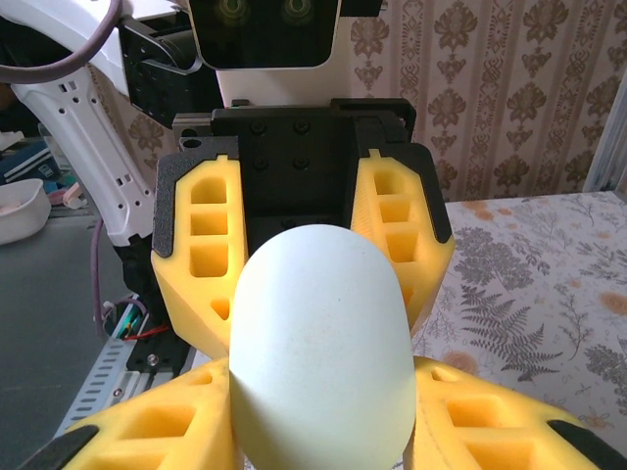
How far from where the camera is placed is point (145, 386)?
1.488 ft

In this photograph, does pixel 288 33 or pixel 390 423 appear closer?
pixel 390 423

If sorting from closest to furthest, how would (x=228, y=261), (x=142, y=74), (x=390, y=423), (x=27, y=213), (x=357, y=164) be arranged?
(x=390, y=423)
(x=228, y=261)
(x=357, y=164)
(x=142, y=74)
(x=27, y=213)

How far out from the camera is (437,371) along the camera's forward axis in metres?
0.082

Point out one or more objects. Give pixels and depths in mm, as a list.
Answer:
- pale bowl (20, 211): 723 mm
- case (318, 362): 78 mm

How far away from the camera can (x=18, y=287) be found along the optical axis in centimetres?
63.2

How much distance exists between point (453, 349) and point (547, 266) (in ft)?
0.723

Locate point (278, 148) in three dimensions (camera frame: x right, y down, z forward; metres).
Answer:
(-0.015, -0.034, 0.151)

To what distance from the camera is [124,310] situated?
565 mm

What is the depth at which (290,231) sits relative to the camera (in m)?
0.095

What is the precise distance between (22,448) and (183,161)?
0.466 metres

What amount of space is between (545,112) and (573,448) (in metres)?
0.791

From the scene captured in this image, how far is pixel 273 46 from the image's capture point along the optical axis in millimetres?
119

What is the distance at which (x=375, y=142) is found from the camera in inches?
5.50

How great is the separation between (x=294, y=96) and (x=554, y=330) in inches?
18.32

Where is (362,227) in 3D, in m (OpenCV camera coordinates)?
(0.016, -0.002, 0.129)

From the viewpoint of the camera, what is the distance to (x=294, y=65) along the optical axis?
12.5cm

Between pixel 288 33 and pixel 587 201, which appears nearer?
pixel 288 33
